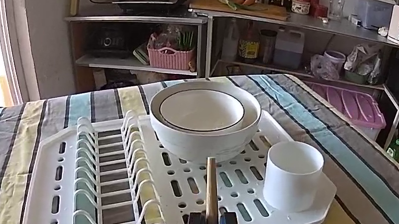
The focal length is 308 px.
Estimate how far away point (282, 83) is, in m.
0.707
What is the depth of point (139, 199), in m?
0.365
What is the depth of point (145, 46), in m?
1.513
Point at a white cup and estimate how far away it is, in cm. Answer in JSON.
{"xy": [293, 175], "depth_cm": 33.0}
